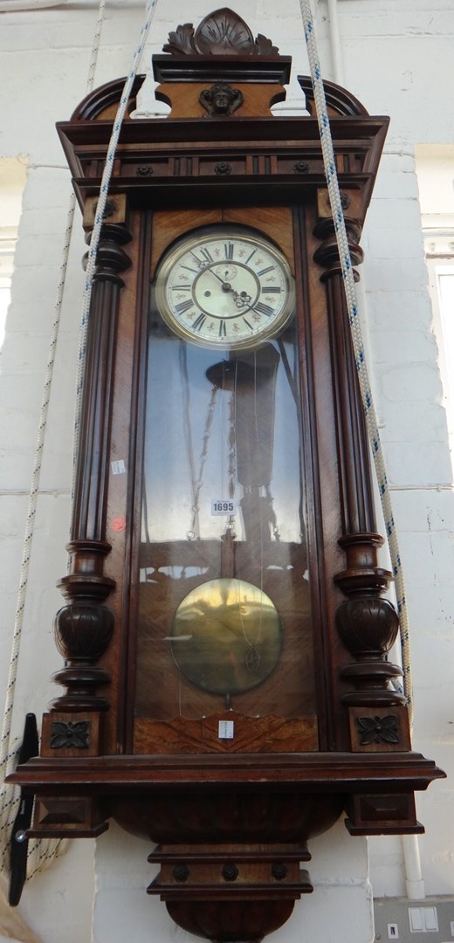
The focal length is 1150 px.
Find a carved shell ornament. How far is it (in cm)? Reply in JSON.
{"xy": [218, 37], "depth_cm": 162.4}
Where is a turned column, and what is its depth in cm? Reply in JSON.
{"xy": [359, 513], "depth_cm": 139.3}
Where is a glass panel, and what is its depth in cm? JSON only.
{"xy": [223, 534], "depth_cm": 143.1}
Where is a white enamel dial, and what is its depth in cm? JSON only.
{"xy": [224, 287], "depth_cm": 153.0}
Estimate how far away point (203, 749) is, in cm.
133.6
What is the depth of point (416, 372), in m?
1.82
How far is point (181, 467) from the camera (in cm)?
146.6
